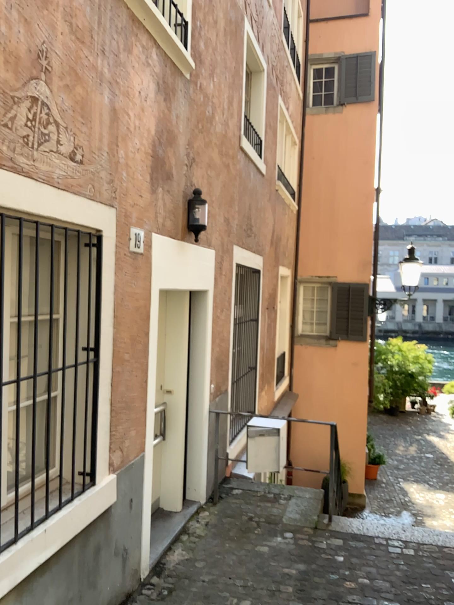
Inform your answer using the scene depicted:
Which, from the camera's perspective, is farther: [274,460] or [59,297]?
[274,460]

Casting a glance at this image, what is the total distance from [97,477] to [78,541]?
0.33 metres

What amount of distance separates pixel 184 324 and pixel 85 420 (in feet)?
6.25

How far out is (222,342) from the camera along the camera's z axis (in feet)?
16.4

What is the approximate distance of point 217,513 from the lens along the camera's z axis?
4.63 m

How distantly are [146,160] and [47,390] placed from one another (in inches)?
62.0

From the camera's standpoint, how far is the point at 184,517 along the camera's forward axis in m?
4.50

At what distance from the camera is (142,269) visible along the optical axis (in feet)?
10.9

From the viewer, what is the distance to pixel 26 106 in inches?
85.0

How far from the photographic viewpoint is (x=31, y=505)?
242cm

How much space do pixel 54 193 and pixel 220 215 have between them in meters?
2.62

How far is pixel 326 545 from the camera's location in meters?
4.11

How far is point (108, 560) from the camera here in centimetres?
308

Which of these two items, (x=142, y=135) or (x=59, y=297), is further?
(x=142, y=135)

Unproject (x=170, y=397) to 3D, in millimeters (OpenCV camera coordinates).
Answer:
(-521, 869, 4594)

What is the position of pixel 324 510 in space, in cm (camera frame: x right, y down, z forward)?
(90, 196, 476)

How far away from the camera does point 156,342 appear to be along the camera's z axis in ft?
13.8

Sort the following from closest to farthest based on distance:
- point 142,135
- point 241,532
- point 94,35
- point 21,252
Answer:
point 21,252 → point 94,35 → point 142,135 → point 241,532

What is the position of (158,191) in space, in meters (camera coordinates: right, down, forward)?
(-0.48, -0.76, 3.53)

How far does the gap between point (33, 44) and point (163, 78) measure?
1.51 metres

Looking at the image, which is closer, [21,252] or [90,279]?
[21,252]

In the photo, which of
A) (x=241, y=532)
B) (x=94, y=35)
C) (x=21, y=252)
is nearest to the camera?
(x=21, y=252)

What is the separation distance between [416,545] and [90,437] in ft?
9.54
